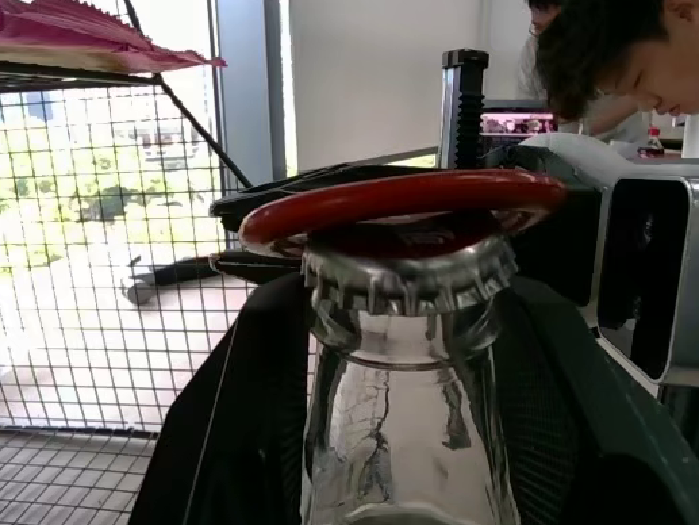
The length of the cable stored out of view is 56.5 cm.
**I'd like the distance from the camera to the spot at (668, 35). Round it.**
78 centimetres

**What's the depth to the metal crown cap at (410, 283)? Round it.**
7 centimetres

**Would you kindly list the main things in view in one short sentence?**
There is a clear bottle with a metal crown cap, a red ring-shaped object, black gripper parts, a wire mesh, a screen and a person with dark hair.

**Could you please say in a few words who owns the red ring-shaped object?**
Sorry, the photo can't tell.

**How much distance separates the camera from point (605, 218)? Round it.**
12 centimetres

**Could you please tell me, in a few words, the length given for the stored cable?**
It is 56.5 cm.

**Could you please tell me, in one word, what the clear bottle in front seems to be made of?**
Glass

